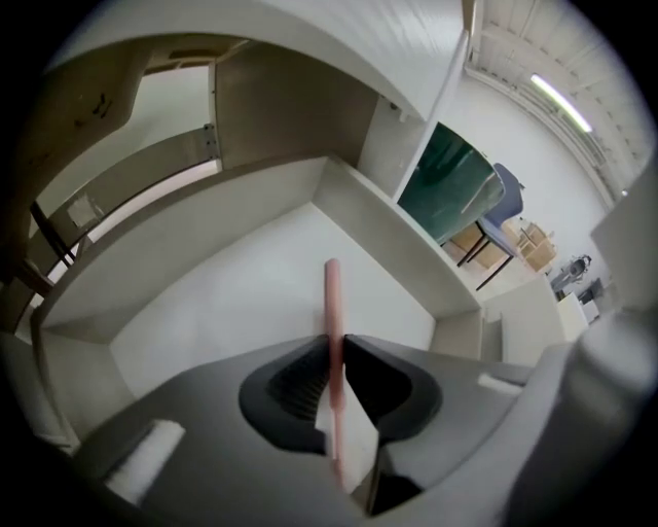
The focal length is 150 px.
1. How far is the white drawer at <221, 309> from where the picture was taken?
10.2 centimeters
2. How much farther into the scene does the surface at <389, 258> lie than the surface at <368, 330>?
2.5 centimeters
3. Tell me how far into the scene the surface at <273, 305> sits, measured from the camera.
11.6 centimeters
4. Distance from camera: which is greater, the surface at <296, 220> or the surface at <210, 319>?
the surface at <296, 220>
5. Tell me the distance from the viewpoint to the surface at <335, 253>.
15.7 centimeters
